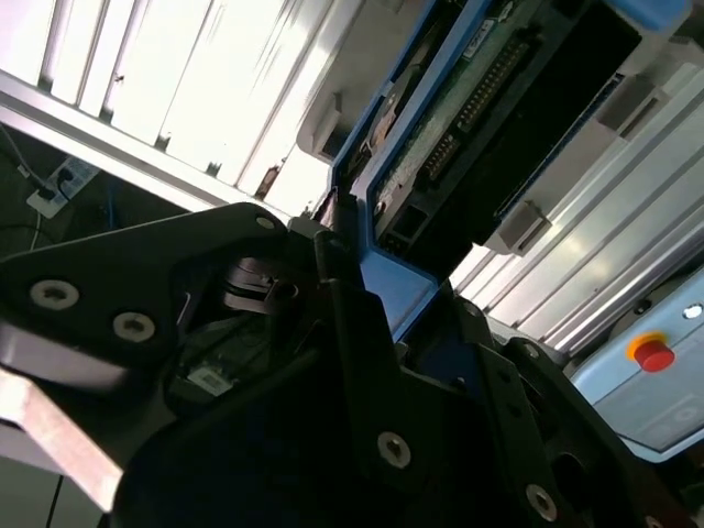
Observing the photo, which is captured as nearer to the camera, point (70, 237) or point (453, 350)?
point (453, 350)

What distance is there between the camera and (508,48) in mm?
106

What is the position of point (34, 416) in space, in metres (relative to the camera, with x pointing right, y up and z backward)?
(-0.047, -0.023, -0.064)

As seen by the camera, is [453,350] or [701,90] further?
[701,90]

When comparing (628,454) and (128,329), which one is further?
(628,454)

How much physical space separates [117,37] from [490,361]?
0.305 m

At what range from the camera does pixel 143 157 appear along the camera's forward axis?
1.055ft

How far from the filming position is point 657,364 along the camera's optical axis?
1.269 ft

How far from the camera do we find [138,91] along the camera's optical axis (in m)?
0.298

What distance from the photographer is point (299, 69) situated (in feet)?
0.965

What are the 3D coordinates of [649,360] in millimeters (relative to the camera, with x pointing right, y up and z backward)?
(266, -89, -384)

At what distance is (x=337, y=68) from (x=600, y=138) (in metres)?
0.200

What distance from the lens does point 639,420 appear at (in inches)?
18.73

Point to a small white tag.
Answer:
(206, 381)

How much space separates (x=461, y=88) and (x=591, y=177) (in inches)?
11.15

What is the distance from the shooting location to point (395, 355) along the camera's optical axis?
8.6 cm

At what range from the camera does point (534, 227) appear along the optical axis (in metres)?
0.336

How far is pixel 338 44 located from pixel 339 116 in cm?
5.4
